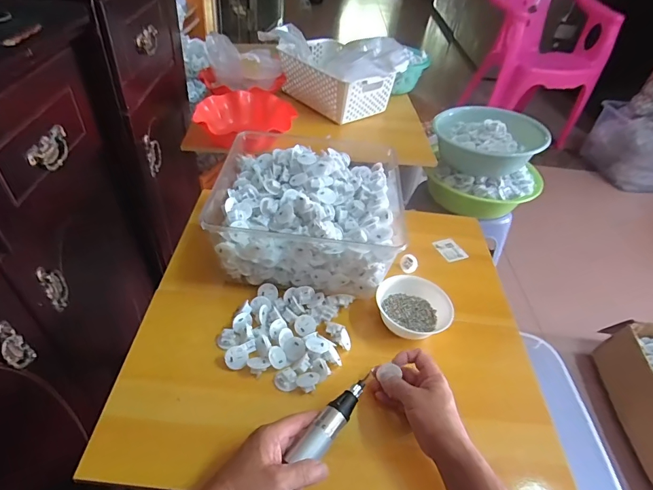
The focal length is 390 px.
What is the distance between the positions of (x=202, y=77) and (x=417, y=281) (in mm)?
740

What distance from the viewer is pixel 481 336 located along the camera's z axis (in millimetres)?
645

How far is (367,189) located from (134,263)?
53.9cm

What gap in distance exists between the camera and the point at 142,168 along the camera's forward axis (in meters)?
0.78

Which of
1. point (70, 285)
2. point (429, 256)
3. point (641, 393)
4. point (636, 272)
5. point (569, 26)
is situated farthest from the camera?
point (569, 26)

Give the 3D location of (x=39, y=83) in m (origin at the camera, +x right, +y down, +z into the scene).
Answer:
(-0.372, -0.207, 0.500)

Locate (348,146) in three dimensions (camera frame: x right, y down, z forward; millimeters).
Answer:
(40, -193, 816)

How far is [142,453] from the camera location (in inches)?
17.11

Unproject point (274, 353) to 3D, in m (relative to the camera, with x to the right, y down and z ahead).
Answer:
(-0.076, 0.156, 0.547)

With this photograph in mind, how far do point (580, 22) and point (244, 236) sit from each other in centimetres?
249.5

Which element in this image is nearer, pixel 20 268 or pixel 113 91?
pixel 20 268

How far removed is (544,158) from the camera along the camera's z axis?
1955 mm

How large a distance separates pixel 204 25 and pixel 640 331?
1.79m

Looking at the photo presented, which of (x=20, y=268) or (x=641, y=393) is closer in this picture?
(x=20, y=268)

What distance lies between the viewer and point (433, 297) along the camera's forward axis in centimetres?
64.3

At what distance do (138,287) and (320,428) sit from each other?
24.86 inches

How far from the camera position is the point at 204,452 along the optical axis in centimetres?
45.3

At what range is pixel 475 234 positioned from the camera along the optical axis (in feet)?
2.72

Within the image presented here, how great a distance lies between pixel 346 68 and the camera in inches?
36.67

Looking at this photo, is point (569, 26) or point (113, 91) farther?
point (569, 26)

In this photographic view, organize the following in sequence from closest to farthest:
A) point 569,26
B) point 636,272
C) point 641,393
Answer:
point 641,393, point 636,272, point 569,26

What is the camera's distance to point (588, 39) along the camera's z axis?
1886 millimetres

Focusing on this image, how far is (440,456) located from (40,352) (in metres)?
0.58
